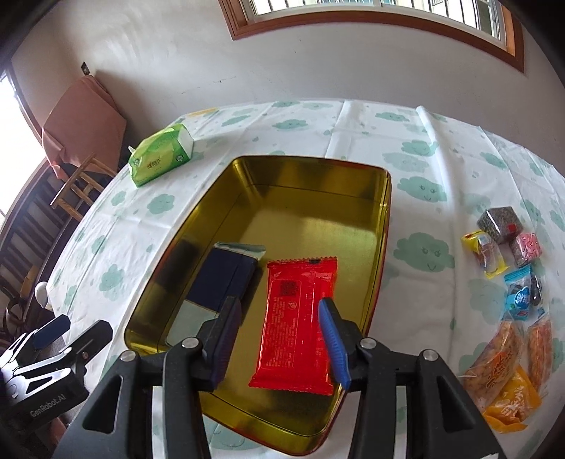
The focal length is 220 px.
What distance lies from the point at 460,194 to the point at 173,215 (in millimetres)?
392

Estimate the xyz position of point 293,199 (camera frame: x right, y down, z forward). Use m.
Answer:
(0.017, -0.052, 0.247)

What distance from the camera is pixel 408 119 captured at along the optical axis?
1.027ft

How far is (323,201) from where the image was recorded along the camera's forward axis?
235 mm

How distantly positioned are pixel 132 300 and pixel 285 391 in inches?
8.15

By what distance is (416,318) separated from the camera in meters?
0.146

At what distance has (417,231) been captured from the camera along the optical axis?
189 mm

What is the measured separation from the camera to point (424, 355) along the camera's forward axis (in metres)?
0.060

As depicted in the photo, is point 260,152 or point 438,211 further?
point 260,152

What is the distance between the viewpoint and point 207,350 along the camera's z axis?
72 millimetres

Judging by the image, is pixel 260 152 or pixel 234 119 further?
pixel 234 119

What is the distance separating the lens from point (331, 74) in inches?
31.84

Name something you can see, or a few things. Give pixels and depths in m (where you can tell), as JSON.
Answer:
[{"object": "red snack packet", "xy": [293, 318], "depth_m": 0.159}, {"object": "blue pack", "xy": [521, 293]}, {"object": "yellow pack", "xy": [486, 254]}, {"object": "dark blue packet", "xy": [222, 279], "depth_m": 0.188}, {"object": "grey cube", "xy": [496, 224]}, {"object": "pink cube", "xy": [526, 249]}]

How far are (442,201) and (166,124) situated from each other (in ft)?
6.416

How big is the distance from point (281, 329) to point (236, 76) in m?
1.355

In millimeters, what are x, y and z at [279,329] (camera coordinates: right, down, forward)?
(1, 65, 156)

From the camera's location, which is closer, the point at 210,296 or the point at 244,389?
the point at 244,389

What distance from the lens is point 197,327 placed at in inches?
6.56
